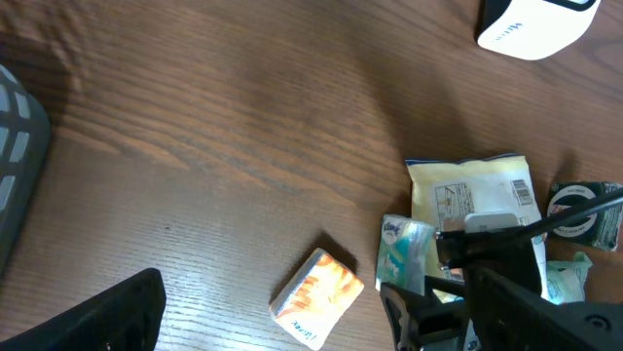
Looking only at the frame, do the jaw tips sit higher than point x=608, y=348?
yes

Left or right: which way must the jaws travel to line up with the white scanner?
right

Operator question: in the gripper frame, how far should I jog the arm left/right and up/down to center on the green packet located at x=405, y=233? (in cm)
right: 8.0 centimeters / down: 9.3 centimeters

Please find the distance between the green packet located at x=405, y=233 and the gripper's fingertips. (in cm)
19.6 centimeters

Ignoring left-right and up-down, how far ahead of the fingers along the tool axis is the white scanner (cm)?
26.2 centimeters

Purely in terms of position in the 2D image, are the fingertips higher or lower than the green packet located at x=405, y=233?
lower

